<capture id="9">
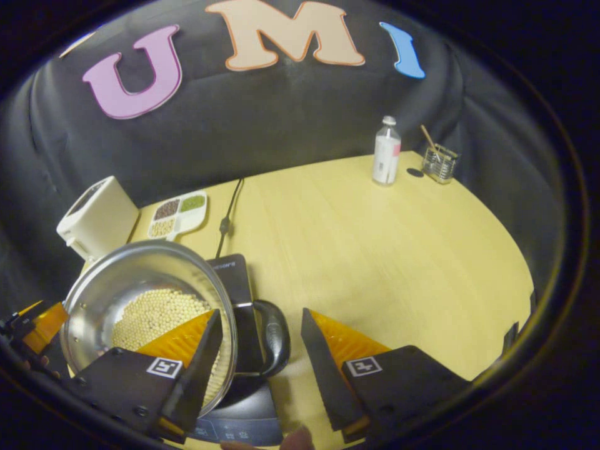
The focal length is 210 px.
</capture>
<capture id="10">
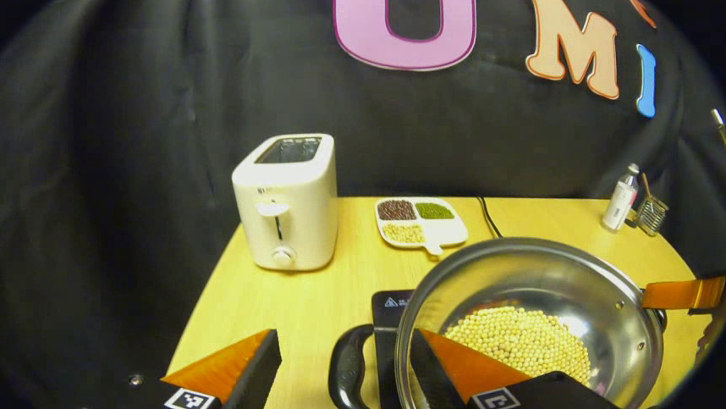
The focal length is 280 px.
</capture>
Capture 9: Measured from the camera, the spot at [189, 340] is 8 centimeters away.
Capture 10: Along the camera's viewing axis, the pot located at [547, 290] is 22 centimeters out.
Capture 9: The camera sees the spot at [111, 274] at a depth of 17 centimeters.
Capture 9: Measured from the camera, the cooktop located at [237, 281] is 23 centimeters away.
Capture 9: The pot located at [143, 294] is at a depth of 19 centimeters.
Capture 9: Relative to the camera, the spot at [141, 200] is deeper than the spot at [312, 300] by 16 centimeters.
